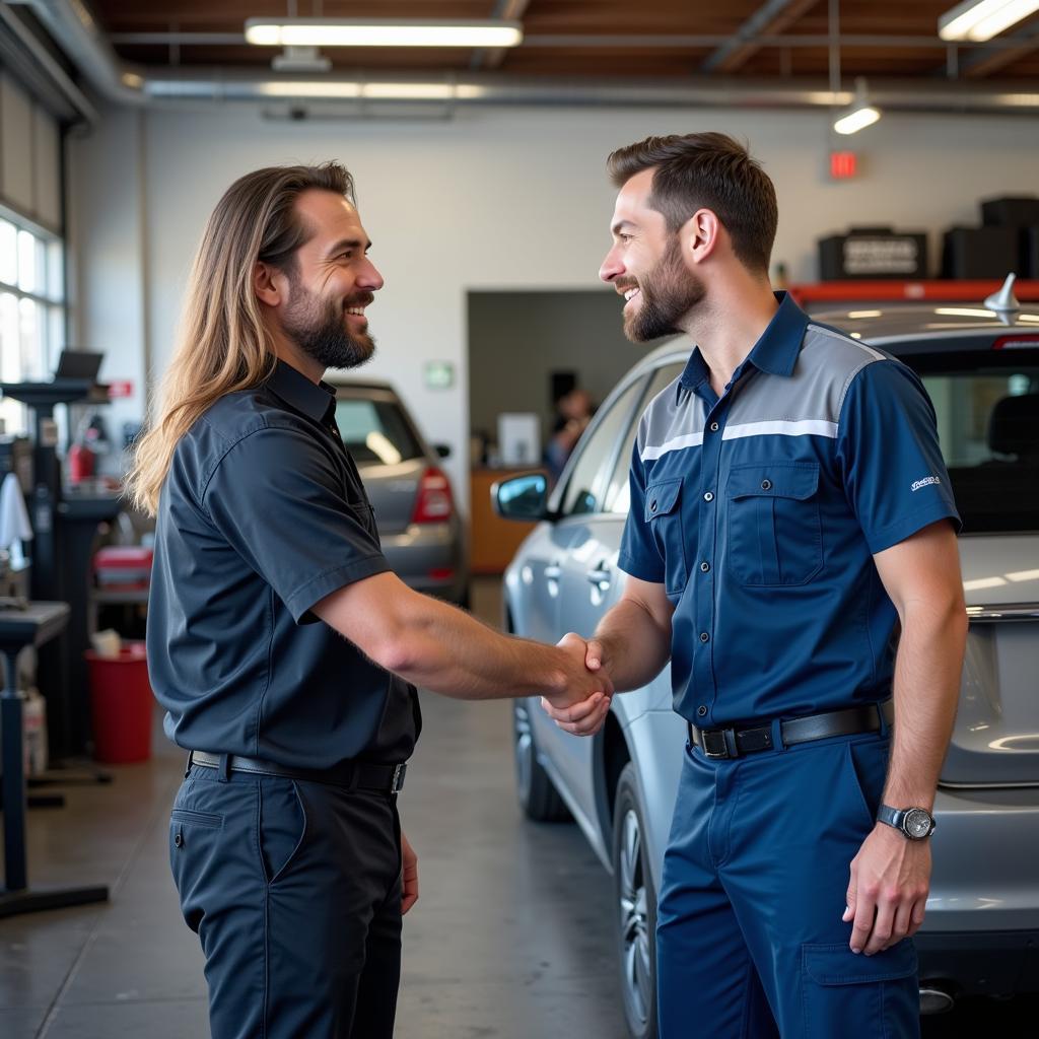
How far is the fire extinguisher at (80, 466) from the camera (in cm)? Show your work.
Edge pixels: (79, 444), (79, 483)
True size ≈ 26.9 cm
Size in pixels = 483 - 444 = 39 px
Focal length ≈ 1370 px
Distance = focal length · true size / size in pixels = 1370 · 26.9 / 39 = 944.9 cm
